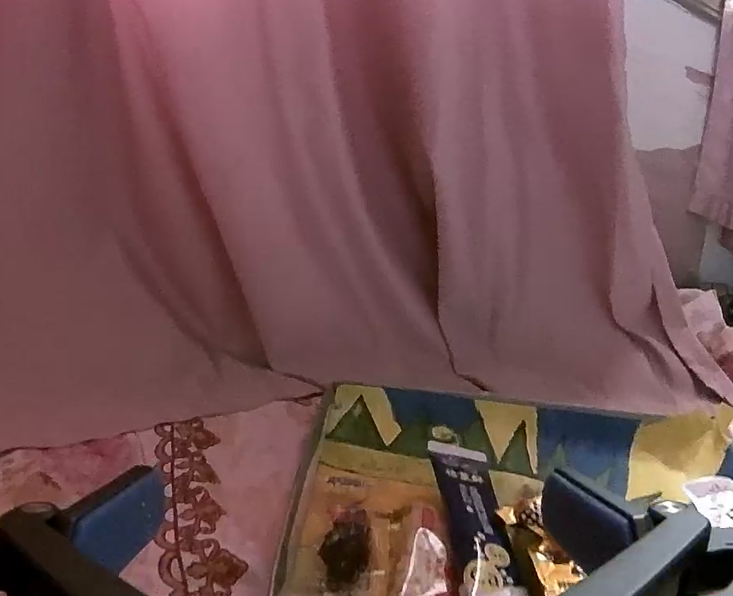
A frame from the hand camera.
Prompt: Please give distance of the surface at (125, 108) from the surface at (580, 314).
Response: 54.7 centimetres

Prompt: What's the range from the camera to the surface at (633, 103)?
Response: 77.0 centimetres

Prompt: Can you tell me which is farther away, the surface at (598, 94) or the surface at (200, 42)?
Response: the surface at (598, 94)

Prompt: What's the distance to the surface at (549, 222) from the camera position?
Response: 67.6 centimetres

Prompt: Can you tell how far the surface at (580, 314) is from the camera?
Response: 68.2 centimetres

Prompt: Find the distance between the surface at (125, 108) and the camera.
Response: 47.5 centimetres

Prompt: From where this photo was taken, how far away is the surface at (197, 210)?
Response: 51.7 centimetres

